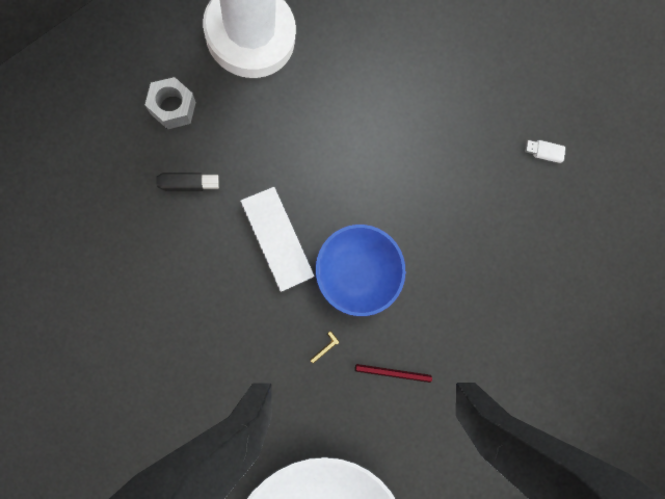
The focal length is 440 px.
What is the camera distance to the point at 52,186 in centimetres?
40.9

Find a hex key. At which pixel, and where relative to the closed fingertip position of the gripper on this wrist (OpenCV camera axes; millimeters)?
(326,347), offset (-16, 44, 277)

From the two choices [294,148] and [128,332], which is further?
[294,148]

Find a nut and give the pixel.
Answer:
[166, 92]

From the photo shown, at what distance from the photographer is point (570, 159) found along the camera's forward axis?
493mm

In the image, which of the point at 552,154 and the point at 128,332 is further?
the point at 552,154

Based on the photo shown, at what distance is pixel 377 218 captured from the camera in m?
0.452

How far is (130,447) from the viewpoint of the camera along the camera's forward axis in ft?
1.290

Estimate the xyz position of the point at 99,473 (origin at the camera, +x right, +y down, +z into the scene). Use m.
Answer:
(-0.204, 0.195, 0.387)

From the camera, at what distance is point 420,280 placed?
45.1 centimetres

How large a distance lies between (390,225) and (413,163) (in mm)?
71

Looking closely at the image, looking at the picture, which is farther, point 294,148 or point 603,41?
point 603,41

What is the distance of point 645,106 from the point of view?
516mm

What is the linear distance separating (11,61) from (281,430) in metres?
0.428

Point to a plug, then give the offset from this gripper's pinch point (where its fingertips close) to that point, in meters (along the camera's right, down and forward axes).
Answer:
(186, 181), offset (-0.146, -0.113, 0.266)

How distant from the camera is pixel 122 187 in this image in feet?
1.371

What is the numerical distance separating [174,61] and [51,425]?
354 millimetres

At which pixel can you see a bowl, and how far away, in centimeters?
[361, 270], 43.9 centimeters

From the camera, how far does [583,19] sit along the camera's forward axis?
517mm

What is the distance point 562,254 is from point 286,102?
334 mm

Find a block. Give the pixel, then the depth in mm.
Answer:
(276, 239), 417 mm

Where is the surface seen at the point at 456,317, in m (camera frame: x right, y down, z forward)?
(0.127, 0.069, 0.452)
